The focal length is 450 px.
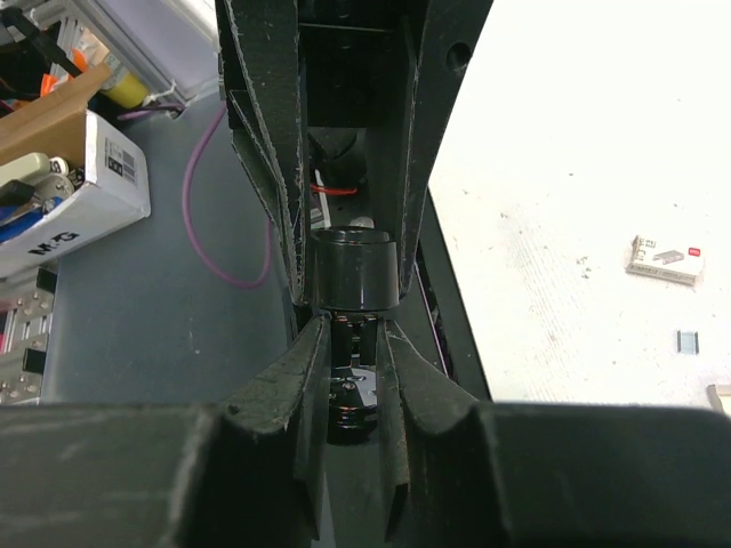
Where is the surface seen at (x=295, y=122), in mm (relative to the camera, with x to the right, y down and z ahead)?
(-20, -43, 130)

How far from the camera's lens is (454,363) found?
16.72 inches

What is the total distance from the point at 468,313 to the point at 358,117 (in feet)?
0.964

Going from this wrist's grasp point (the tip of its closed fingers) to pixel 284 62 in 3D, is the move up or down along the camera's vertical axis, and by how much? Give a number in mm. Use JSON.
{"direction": "up", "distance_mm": 76}

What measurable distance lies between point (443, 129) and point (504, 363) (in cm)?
31.3

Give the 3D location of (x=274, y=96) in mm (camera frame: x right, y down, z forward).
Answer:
(-25, -50, 126)

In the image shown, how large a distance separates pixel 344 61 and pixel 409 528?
144 mm

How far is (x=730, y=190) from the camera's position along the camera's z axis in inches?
15.91

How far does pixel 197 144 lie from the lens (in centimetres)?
66.6

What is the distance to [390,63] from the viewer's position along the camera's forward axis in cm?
15.3

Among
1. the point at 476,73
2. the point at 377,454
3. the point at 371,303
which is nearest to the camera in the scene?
the point at 371,303

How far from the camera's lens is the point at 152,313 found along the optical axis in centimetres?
56.4

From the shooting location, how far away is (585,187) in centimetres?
45.0

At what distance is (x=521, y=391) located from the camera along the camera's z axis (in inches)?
15.53

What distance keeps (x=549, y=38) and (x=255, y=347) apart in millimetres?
505

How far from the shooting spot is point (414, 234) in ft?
0.490

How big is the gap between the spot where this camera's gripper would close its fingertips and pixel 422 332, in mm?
305

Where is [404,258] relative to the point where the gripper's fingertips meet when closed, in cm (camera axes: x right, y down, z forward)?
(1.7, -2.3, 0.2)

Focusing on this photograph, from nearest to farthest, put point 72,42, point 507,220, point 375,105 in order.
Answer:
point 375,105 < point 507,220 < point 72,42

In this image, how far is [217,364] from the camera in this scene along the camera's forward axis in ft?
1.655

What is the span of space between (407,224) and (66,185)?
2.158ft

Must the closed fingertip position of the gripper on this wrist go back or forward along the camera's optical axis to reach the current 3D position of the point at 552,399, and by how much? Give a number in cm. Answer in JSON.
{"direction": "forward", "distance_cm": 23.4}

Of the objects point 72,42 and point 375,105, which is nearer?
point 375,105

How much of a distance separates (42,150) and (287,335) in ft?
1.543

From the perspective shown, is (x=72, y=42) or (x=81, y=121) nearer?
(x=81, y=121)

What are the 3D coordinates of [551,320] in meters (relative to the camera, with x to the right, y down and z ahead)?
(0.172, 0.044, 0.410)
